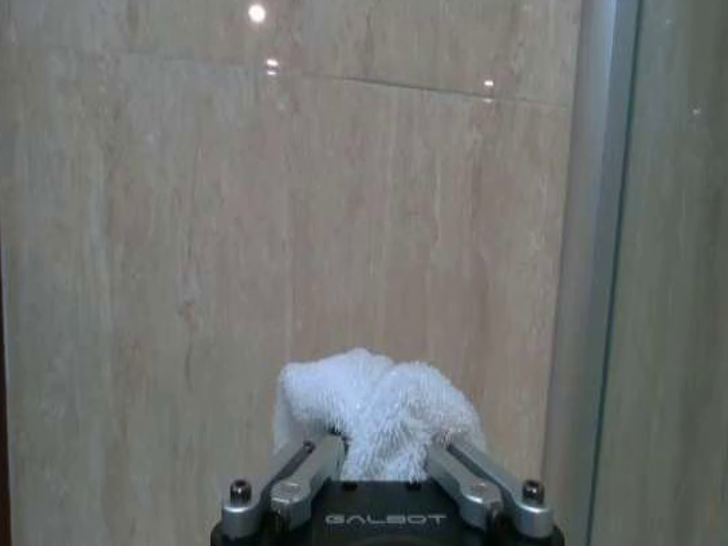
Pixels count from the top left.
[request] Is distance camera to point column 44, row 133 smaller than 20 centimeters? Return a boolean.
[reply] false
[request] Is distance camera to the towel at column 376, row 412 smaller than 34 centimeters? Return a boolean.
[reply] true
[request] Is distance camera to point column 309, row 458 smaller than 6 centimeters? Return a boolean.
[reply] false
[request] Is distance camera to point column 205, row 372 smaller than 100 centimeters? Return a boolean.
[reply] true
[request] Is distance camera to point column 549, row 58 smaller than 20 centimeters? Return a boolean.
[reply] false
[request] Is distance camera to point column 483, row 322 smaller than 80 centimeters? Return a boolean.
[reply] true
